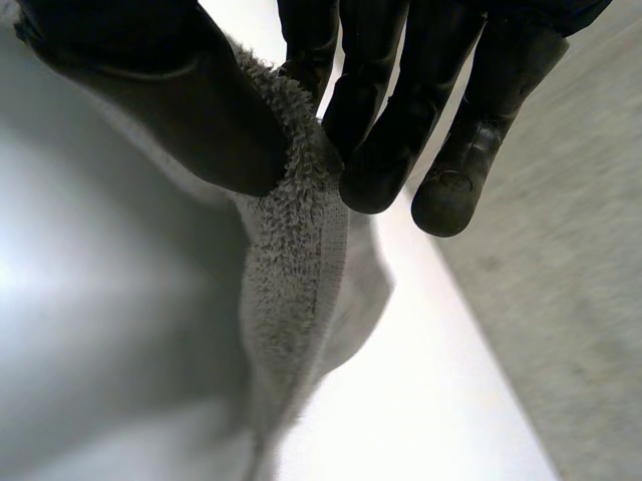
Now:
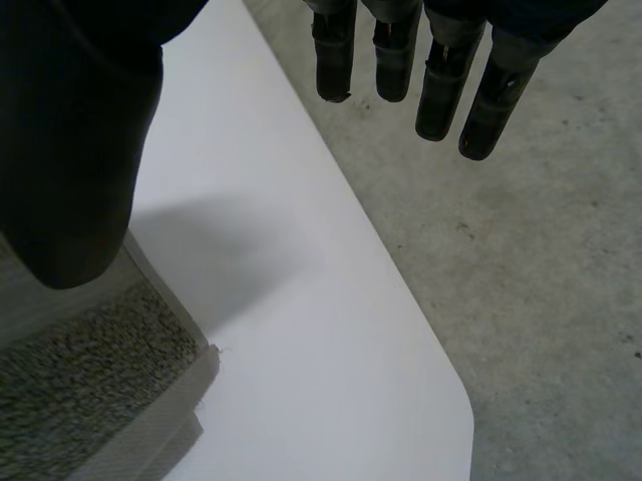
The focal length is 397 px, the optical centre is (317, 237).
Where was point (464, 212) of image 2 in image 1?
[581, 359]
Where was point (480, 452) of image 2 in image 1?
out of view
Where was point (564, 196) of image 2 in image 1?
out of view
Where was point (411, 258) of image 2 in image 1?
[529, 390]
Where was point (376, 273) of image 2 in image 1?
[499, 401]
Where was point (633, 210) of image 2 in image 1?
out of view
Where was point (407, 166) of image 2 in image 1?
[529, 312]
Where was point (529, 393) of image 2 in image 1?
out of view
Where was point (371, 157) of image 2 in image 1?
[497, 300]
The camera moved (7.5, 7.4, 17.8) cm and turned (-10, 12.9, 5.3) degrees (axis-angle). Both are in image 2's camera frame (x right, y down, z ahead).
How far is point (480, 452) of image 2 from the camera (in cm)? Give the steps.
Same point in image 1: out of view, so can't triangulate
Estimated depth: about 58.1 cm
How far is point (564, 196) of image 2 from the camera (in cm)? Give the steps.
Same point in image 1: out of view, so can't triangulate
Estimated depth: about 46.2 cm
